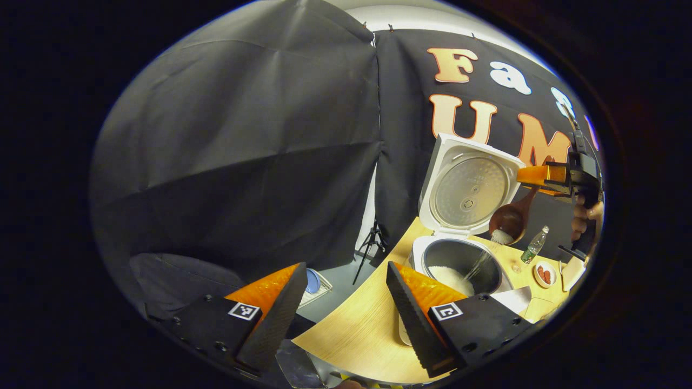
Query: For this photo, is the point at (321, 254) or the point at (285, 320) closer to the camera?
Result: point at (285, 320)
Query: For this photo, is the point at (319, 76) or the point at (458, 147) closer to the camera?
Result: point at (458, 147)
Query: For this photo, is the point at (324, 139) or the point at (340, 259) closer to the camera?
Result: point at (324, 139)
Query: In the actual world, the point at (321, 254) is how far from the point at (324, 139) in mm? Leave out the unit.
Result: 860
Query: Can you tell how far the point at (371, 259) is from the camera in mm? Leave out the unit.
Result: 1587
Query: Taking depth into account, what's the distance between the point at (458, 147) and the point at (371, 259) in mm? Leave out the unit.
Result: 1538
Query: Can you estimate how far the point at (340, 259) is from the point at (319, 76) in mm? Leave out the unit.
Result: 1460
